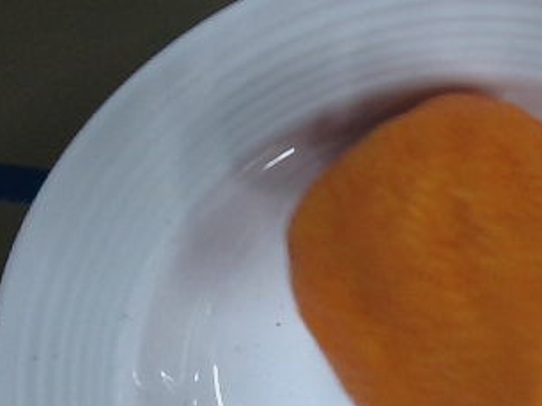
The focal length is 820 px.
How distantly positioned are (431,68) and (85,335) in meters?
0.101

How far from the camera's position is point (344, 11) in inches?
6.73

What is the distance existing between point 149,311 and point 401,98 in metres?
0.078

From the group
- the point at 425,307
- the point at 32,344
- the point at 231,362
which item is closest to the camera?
the point at 425,307

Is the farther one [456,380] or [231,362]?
[231,362]

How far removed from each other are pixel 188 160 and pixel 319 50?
0.124 ft

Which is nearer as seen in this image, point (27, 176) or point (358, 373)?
point (358, 373)

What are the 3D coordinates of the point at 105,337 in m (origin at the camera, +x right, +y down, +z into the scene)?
(-0.039, 0.032, 0.198)

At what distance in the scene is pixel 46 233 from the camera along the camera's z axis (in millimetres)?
182

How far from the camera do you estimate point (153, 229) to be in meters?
0.189

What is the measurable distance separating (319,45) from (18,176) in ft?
0.286

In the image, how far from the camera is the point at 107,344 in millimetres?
199

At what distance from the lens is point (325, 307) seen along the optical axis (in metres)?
0.182

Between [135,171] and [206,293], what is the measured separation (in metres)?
0.040

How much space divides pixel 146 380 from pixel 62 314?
0.030m

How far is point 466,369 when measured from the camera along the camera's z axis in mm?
171

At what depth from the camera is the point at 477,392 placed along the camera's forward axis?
0.565 ft

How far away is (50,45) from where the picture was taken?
0.657 feet

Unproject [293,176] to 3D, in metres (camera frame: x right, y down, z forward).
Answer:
(0.005, -0.006, 0.195)

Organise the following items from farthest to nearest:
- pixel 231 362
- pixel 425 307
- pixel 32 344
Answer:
pixel 231 362, pixel 32 344, pixel 425 307

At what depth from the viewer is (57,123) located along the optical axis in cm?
20.7

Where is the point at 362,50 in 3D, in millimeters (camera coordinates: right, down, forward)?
(20, -33, 177)
